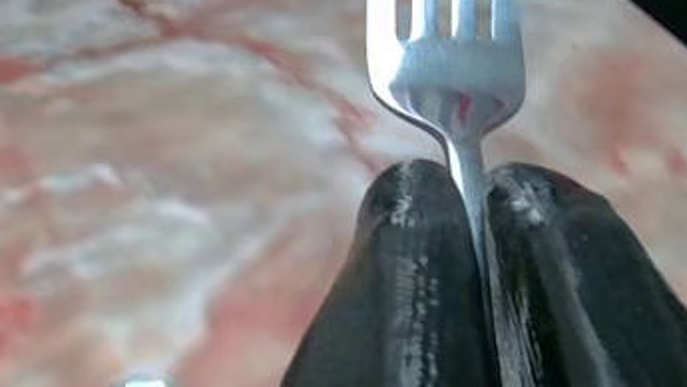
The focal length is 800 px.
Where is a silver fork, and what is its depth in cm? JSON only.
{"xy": [455, 84], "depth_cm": 11.9}
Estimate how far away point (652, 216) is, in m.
0.296
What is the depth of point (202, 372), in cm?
24.8
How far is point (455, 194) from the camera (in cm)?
8.8
